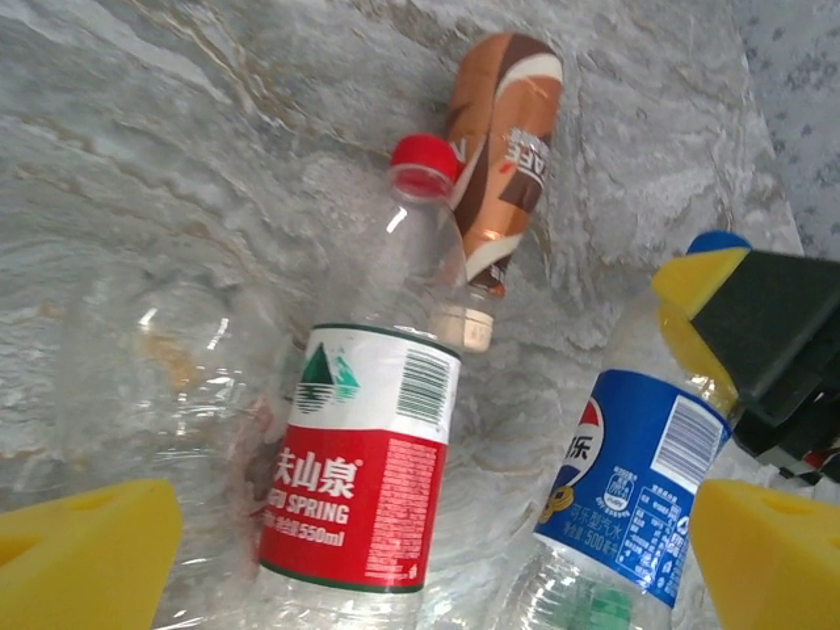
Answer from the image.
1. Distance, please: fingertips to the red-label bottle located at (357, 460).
My estimate: 0.095 m.
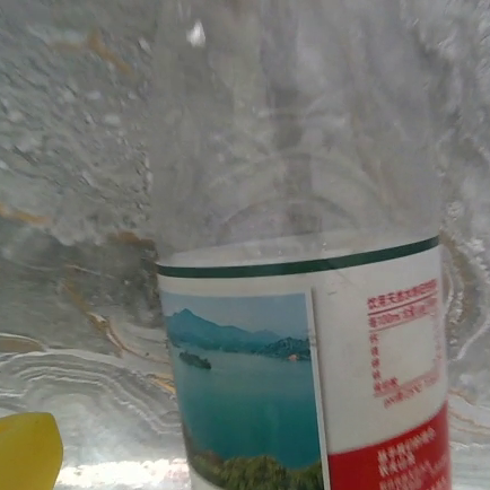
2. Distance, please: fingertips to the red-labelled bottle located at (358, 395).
My estimate: 0.023 m.
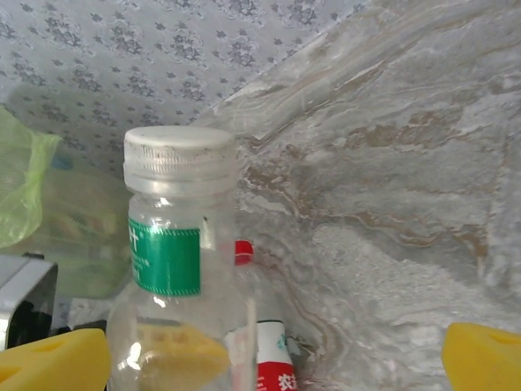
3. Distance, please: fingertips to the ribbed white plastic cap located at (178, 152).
My estimate: 0.065 m.
